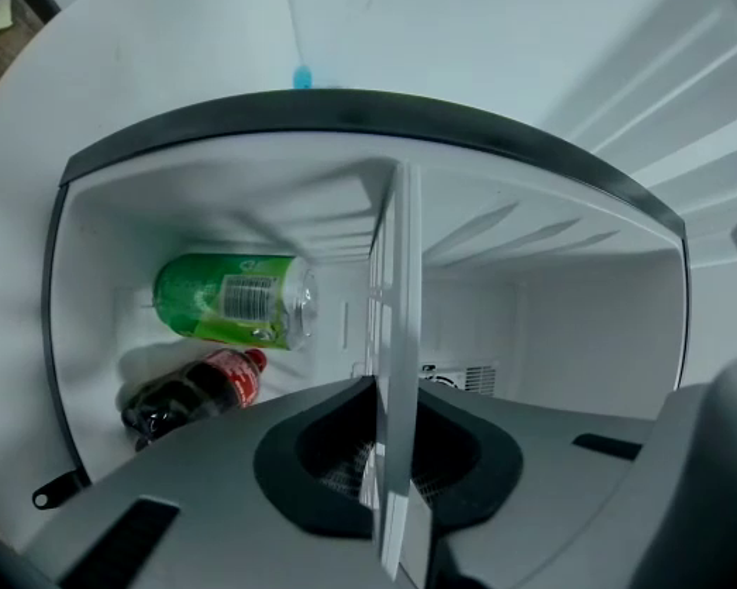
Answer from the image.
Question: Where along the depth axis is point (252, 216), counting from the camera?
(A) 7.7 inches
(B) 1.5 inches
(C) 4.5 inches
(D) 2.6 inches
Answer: (C) 4.5 inches

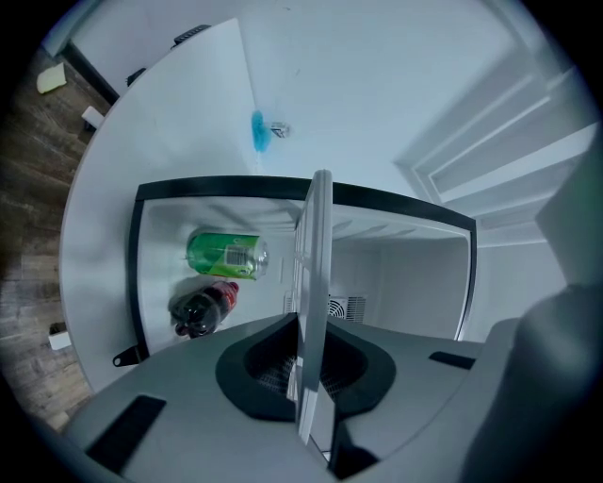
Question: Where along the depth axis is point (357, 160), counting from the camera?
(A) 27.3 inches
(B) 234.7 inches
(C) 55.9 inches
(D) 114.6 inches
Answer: (A) 27.3 inches

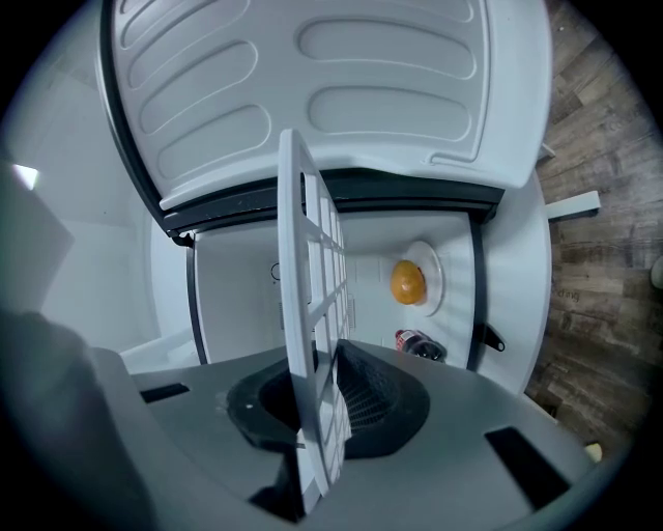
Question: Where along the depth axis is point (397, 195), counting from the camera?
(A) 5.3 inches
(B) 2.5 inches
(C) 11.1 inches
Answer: (A) 5.3 inches

